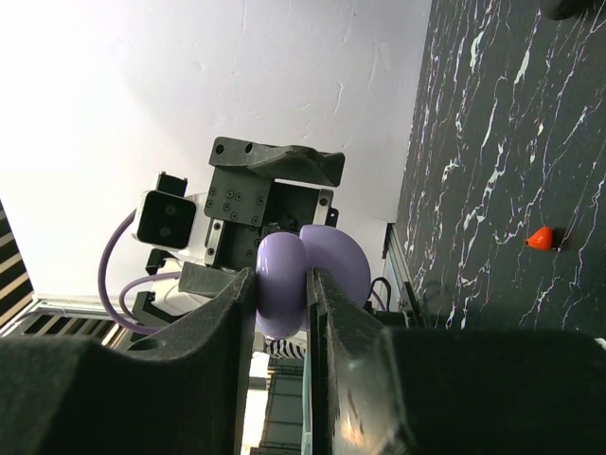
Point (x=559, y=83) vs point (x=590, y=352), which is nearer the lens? point (x=590, y=352)
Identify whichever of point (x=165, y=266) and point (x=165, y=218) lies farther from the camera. point (x=165, y=266)
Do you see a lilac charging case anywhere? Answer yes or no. Yes
